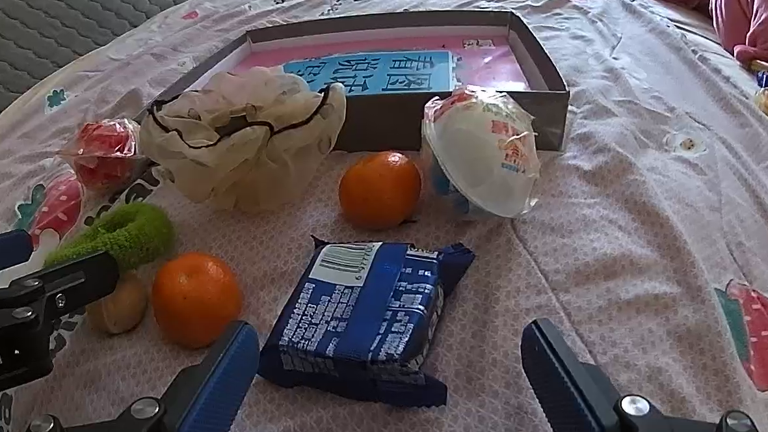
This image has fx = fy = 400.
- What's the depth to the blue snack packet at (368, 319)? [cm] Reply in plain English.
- Depth: 12.6 cm.
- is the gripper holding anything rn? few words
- No, nothing between the jaws
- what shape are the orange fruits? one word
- Round
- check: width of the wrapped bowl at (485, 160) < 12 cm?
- Yes.
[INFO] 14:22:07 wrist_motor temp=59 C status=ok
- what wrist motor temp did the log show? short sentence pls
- The wrist motor temp was 59 C.
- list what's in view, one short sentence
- There are two orange fruits, a blue packet, a cream mesh puff, a red wrapped item, a green fuzzy loop, a brown roundish item, a plastic-wrapped white item and an open box on a printed cloth, plus gripper parts.
